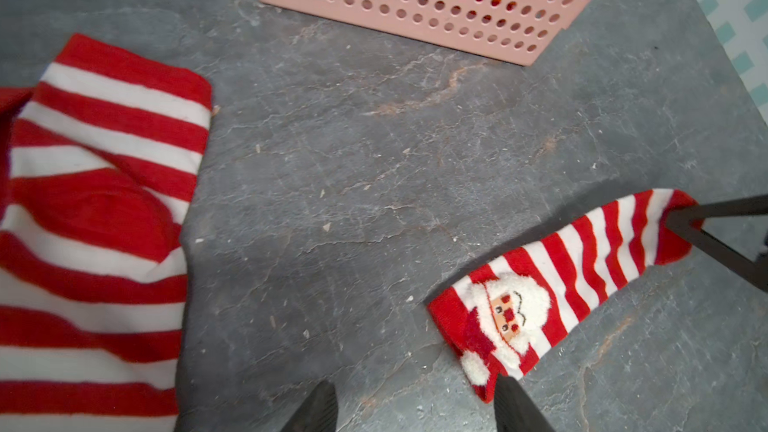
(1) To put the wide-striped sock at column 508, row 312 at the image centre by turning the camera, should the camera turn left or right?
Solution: right
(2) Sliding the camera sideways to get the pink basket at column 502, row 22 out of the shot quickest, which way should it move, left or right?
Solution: left
